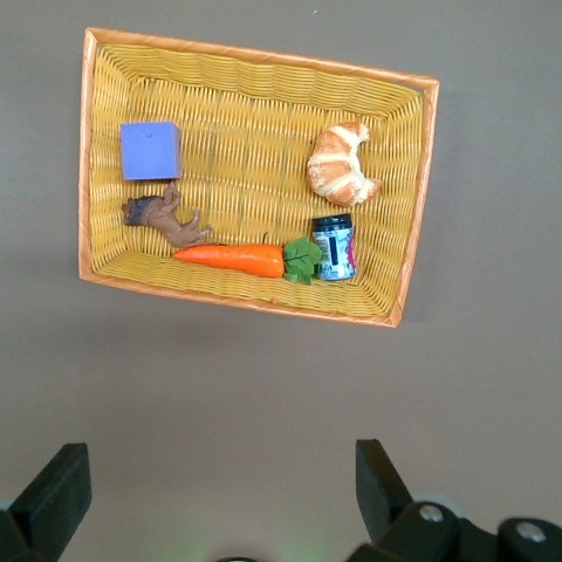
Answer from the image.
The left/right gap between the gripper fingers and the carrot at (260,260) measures 2.2cm to the right.
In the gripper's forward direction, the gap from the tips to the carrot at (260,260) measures 39.8cm.
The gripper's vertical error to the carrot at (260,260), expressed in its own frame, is 4.1cm up.
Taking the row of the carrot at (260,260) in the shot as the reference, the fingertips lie below it.
